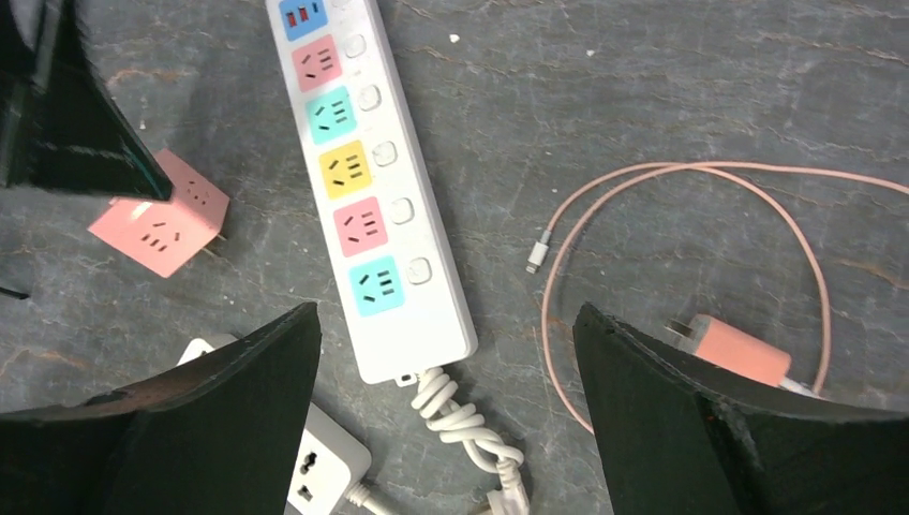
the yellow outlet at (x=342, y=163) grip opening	3.2 cm
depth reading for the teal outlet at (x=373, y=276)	30.8 cm
